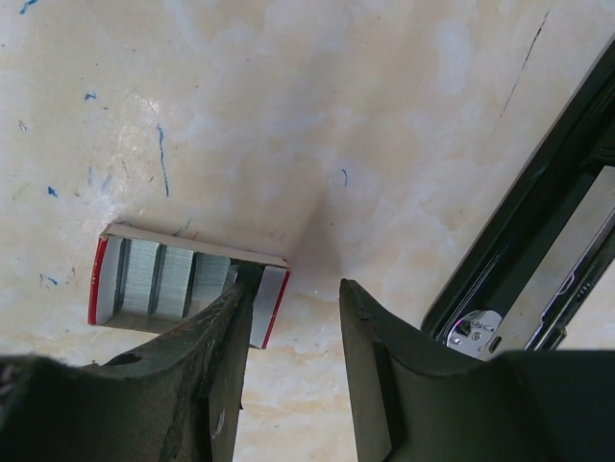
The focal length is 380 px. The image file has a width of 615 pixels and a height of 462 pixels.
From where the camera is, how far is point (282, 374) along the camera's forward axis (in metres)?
0.17

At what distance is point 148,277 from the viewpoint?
0.464ft

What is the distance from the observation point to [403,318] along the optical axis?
0.567 ft

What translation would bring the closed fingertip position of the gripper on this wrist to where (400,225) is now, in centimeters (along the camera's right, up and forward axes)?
(4.2, 2.4, 0.7)

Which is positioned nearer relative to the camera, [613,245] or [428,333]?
[613,245]

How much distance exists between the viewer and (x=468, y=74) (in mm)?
138

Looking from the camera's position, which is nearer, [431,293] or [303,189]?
[303,189]

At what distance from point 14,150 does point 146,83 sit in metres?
0.05

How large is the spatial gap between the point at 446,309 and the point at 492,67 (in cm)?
10.0

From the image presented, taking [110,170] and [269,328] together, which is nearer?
[110,170]

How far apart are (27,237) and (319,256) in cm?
10.7

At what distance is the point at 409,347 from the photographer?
8.0cm

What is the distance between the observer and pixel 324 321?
166mm

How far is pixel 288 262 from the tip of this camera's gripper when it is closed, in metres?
0.01

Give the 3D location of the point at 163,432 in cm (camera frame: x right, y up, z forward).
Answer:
(-2.2, -3.0, 5.7)

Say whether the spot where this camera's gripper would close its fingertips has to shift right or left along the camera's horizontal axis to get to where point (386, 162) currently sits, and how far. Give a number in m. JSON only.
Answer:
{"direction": "right", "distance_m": 0.034}

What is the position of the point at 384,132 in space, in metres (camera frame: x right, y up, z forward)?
(0.029, 0.038, 0.141)

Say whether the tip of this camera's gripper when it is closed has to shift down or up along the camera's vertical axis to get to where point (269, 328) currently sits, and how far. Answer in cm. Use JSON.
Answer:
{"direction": "down", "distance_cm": 1.9}

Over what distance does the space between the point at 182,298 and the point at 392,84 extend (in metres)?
0.11

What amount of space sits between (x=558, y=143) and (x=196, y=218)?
145mm

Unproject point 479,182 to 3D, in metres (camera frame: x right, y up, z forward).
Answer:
(0.071, 0.021, 0.155)

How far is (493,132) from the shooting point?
0.15 metres

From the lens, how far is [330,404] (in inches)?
7.25

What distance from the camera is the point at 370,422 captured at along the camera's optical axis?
0.09 m

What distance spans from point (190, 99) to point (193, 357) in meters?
0.09
